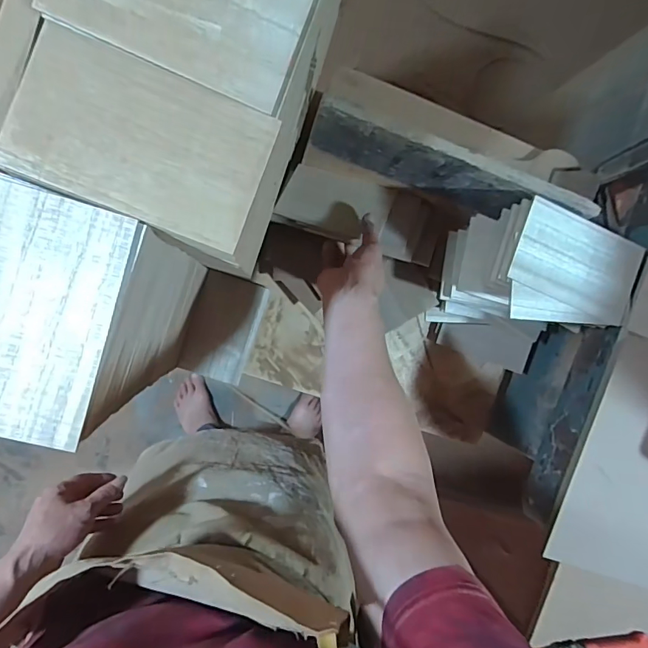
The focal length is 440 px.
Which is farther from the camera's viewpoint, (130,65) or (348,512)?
(348,512)

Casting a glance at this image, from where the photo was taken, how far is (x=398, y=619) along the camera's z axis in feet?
0.842

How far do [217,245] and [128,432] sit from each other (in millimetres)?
1176

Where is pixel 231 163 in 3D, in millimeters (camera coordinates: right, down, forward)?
(-62, -107, 298)

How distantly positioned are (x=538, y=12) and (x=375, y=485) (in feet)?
4.109

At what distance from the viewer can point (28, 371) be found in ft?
0.914

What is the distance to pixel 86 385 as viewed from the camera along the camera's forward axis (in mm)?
284

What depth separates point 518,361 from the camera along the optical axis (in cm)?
76.5

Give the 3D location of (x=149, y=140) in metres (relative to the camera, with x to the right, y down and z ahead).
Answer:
(-0.115, -0.120, 0.292)

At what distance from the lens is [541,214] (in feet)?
1.690

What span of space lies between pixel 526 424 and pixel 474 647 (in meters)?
0.572

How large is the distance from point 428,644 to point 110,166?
0.340m

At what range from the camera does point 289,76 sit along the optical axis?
30.4cm

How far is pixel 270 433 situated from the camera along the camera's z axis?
1334 mm

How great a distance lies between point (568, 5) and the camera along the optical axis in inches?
42.00

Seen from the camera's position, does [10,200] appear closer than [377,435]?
Yes

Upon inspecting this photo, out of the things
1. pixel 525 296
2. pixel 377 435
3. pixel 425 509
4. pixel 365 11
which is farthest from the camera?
pixel 365 11

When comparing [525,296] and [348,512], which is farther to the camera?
[525,296]

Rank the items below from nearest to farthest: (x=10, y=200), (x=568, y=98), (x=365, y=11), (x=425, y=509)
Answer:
1. (x=10, y=200)
2. (x=425, y=509)
3. (x=568, y=98)
4. (x=365, y=11)

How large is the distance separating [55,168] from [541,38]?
1260 mm

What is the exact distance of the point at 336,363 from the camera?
0.470m

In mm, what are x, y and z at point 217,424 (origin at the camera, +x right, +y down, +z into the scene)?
(-318, 302, 1311)

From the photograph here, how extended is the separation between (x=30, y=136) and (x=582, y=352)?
65.5 cm
